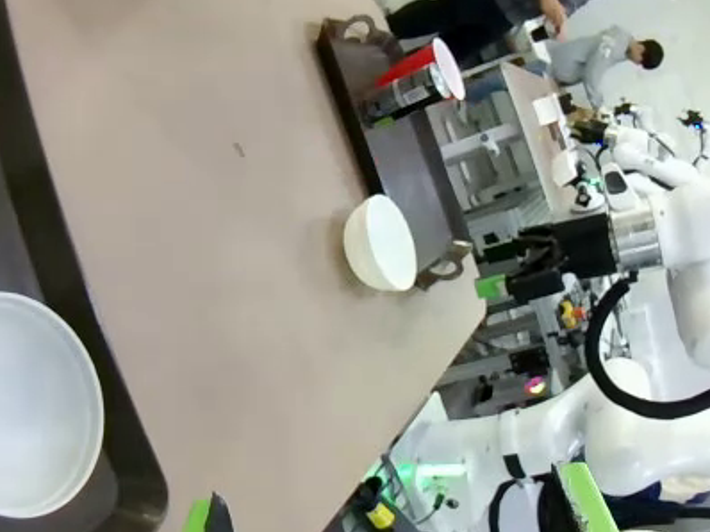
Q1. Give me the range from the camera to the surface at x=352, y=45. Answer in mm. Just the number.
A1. 881

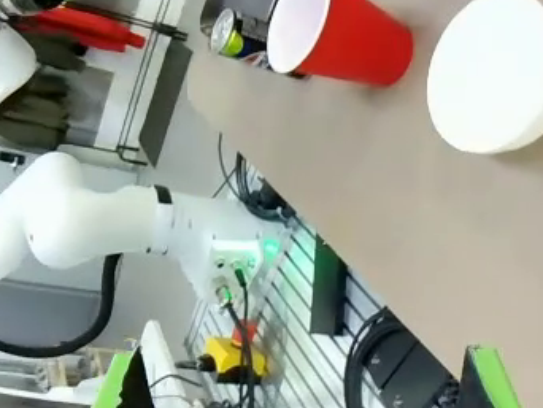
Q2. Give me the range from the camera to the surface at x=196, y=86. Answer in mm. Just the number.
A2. 1015

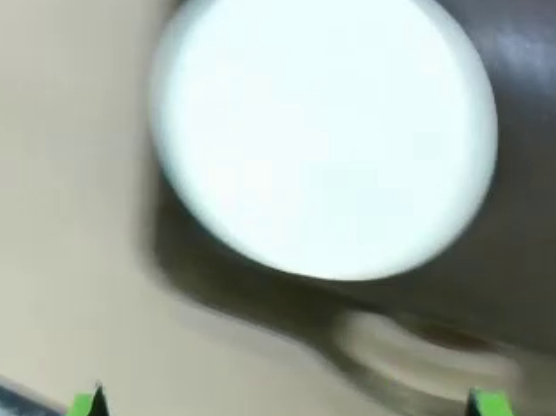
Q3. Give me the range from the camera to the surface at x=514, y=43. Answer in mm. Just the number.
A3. 247

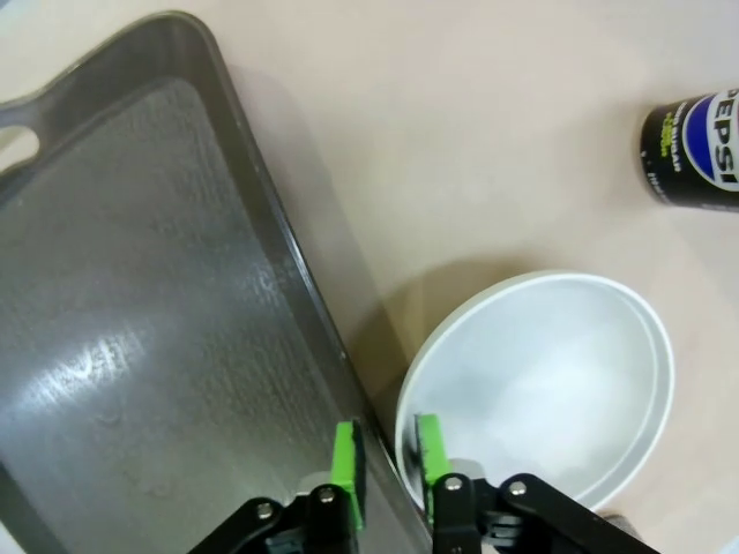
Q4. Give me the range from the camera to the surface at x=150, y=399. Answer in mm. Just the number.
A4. 175

